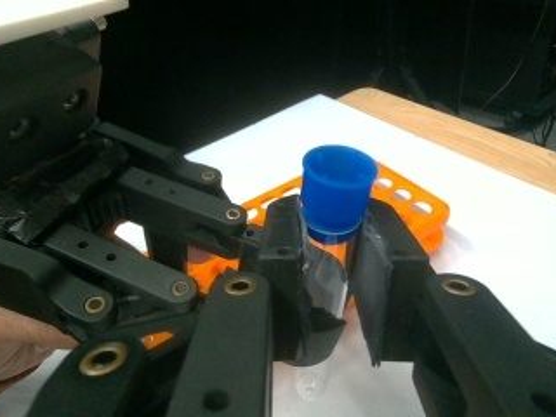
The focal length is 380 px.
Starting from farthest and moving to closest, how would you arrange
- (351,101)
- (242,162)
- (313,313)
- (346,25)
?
(346,25)
(351,101)
(242,162)
(313,313)

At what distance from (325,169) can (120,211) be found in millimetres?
100

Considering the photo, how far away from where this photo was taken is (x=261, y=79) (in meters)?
1.21

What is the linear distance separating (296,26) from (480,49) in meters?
0.67

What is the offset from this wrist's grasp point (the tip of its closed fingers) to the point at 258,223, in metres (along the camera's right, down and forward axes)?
(-0.029, 0.006, 0.207)

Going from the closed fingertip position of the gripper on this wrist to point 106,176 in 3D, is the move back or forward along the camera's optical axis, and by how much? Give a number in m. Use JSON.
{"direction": "forward", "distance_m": 0.025}

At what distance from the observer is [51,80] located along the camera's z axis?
0.375 feet

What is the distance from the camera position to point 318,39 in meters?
1.35

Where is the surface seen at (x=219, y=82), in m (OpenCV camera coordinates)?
(-0.169, -0.368, 1.105)

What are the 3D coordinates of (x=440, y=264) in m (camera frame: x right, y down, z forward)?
(0.135, 0.047, 0.309)

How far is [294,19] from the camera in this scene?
4.033 feet

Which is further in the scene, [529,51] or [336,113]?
[529,51]

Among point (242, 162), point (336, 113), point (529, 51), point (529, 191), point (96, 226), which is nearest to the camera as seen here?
point (96, 226)

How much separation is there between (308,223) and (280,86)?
4.204ft

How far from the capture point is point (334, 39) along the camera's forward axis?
140.8 centimetres

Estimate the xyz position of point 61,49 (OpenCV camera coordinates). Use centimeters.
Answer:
(-6.9, -5.1, 12.2)

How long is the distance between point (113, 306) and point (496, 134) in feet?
1.65

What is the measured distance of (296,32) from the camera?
125.6 centimetres

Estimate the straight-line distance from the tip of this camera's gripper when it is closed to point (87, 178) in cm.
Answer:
8.3

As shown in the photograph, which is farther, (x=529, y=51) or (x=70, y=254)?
(x=529, y=51)

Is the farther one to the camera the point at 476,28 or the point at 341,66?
the point at 341,66

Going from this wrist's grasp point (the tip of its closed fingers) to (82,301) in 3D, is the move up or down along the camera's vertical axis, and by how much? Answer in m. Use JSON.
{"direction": "down", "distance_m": 0.019}

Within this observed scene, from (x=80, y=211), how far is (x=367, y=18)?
1.55 metres

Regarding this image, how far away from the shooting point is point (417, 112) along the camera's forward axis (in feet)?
1.80

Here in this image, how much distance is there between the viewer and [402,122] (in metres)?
0.53

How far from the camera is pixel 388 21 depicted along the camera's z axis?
1.40 m

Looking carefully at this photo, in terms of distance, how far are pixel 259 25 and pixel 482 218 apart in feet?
3.29
